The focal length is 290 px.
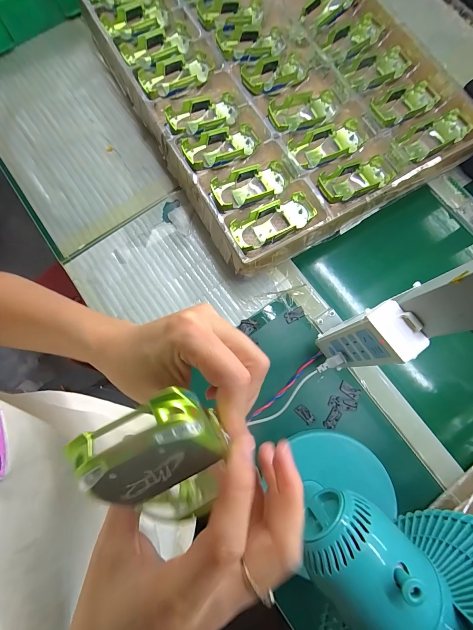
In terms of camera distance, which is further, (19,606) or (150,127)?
(150,127)

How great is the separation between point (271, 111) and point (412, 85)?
25.3cm

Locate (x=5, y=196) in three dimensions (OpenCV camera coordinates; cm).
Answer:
(-112.6, -57.7, 141.2)

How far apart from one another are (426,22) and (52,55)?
0.85m

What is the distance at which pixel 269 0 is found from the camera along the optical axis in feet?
1.80

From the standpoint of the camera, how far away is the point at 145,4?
1.840 feet

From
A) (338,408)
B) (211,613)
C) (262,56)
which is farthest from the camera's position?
(262,56)

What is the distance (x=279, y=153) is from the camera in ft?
1.59

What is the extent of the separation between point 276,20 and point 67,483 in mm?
809

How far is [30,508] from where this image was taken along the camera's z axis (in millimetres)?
179

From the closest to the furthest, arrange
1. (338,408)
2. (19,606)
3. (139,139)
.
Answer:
(19,606), (338,408), (139,139)

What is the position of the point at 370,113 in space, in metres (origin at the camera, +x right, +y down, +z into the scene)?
(0.218, -0.328, 0.478)

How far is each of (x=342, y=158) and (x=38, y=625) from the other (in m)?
0.61

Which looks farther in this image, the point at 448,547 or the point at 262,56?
the point at 262,56

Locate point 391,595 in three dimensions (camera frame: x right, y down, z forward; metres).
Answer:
(0.115, 0.208, 0.218)

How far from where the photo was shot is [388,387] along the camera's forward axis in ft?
1.57

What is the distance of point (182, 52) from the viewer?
53.2cm

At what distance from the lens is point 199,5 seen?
1.774 ft

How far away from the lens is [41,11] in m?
0.60

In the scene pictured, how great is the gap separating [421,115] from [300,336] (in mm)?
433

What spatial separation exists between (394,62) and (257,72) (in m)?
0.25

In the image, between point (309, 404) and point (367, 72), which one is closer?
point (309, 404)

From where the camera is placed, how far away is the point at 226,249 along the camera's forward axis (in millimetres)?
445
